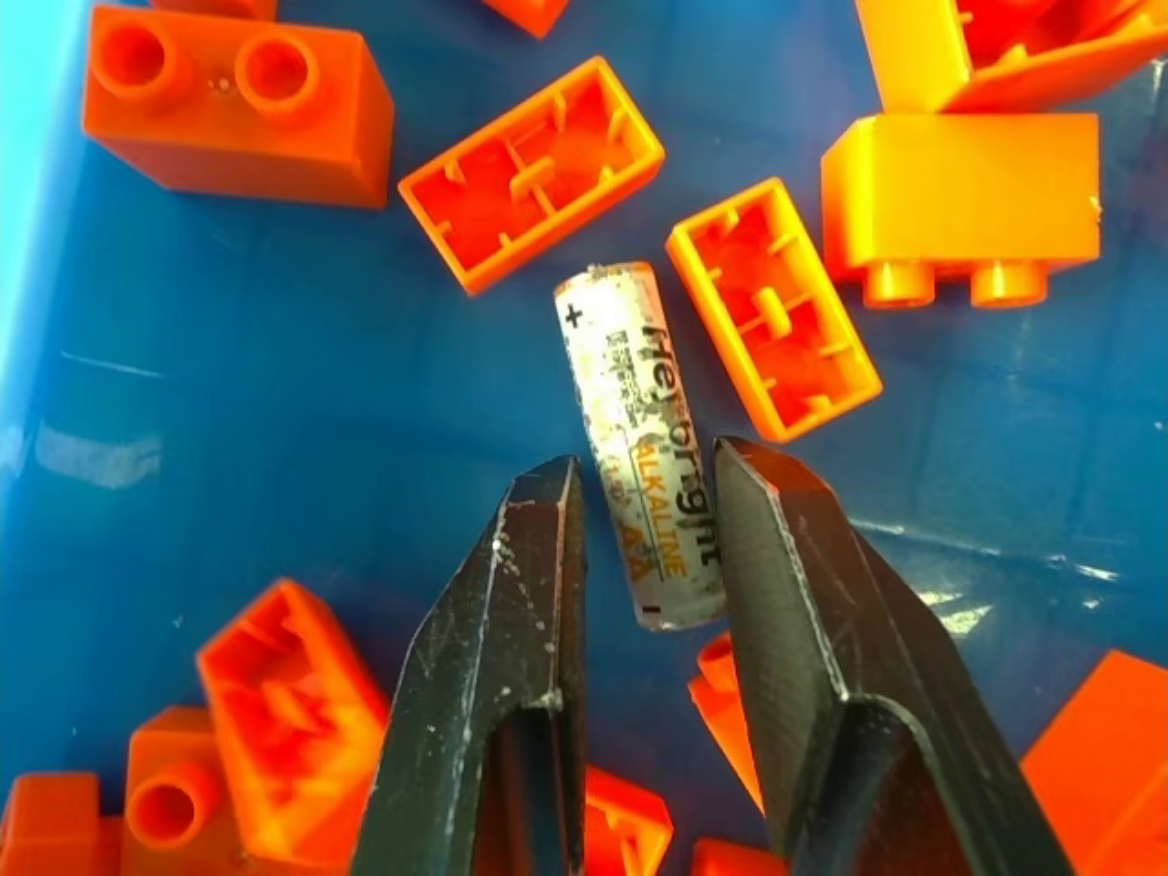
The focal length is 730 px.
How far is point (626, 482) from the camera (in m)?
0.10
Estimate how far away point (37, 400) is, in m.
0.10
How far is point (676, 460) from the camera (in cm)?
9.8
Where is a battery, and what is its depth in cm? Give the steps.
Pixel: (639, 438)
Edge pixels: (597, 267), (691, 627)
Size in pixels = √((691 - 597)² + (627 - 267)²) = 372 px
Real size ≈ 5.0 cm
Distance from the camera = focal length · real size / size in pixels = 730 · 5.0 / 372 = 9.8 cm
